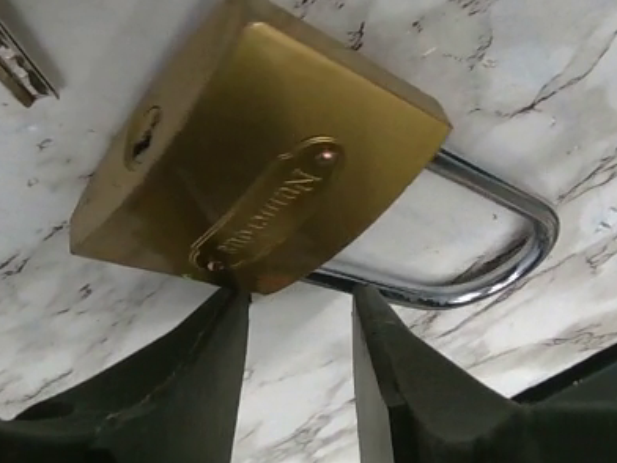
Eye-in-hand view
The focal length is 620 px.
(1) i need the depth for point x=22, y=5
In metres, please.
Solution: 0.09 metres
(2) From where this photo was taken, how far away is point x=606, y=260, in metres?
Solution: 0.19 metres
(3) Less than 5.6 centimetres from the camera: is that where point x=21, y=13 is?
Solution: no
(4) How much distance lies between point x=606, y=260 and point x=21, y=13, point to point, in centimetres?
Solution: 17 centimetres
